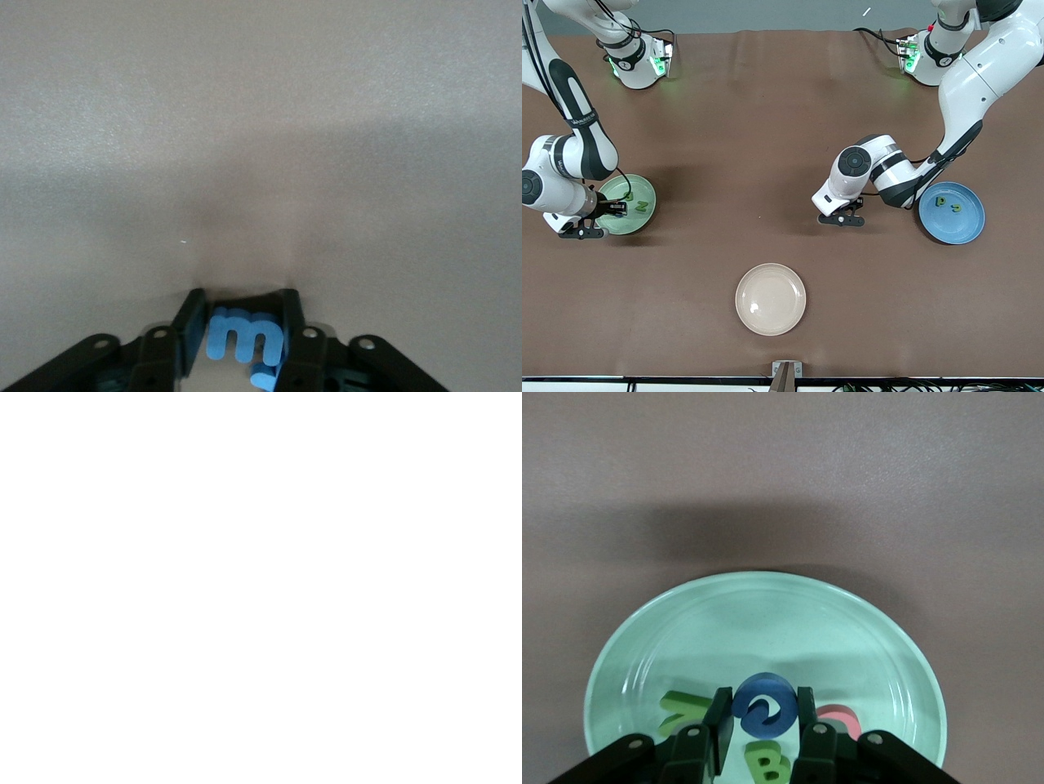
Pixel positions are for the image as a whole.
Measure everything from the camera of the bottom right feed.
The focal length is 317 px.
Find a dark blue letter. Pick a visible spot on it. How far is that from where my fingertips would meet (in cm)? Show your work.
Where the fingertips would meet: at (763, 704), depth ~ 16.4 cm
Dark blue letter: at (763, 704), depth ~ 15.0 cm
Forward = object depth - fingertip depth = 15.0 - 16.4 = -1.4 cm
Right of the fingertips ~ 0.0 cm
Down from the fingertips ~ -0.5 cm
Total distance = sqrt(forward**2 + right**2 + down**2) = sqrt((-1.4)**2 + 0.0**2 + (-0.5)**2) = 1.5 cm
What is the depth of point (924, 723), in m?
0.174
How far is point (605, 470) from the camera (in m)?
0.163
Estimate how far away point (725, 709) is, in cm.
14.1
